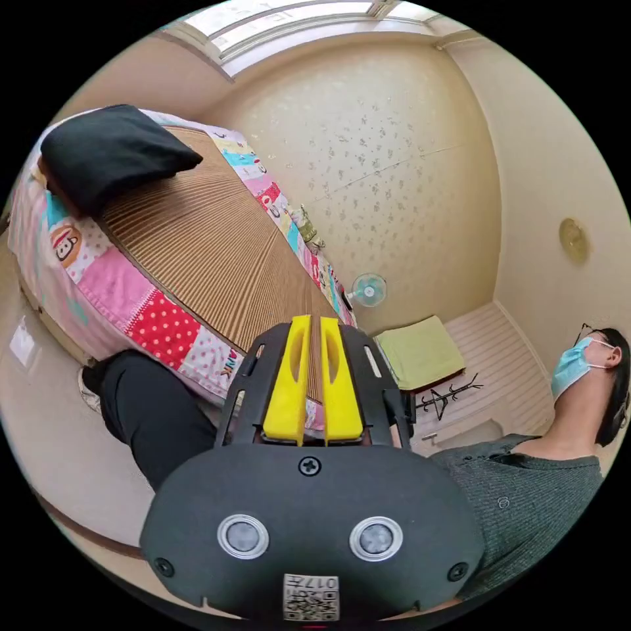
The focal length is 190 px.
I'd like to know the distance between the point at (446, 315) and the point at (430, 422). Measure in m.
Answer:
1.79
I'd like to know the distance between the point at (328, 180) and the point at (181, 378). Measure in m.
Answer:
1.95
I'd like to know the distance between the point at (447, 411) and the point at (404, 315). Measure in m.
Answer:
1.62
